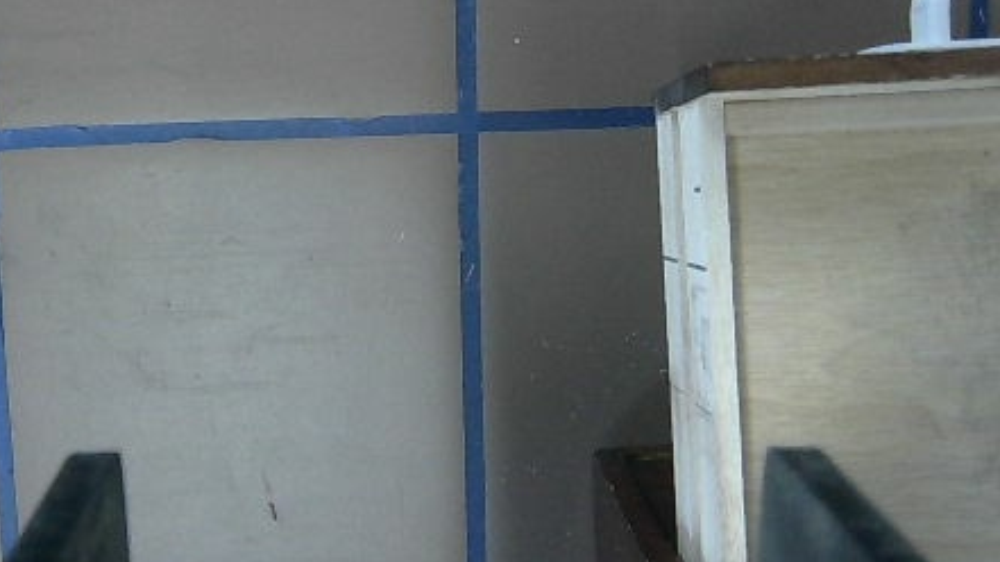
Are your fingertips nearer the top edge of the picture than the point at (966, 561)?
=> yes
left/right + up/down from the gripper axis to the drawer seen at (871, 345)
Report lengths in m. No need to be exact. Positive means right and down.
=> (0.17, 0.06)
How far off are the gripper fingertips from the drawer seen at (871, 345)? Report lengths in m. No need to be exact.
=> 0.28
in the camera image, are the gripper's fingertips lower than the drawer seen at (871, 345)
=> yes
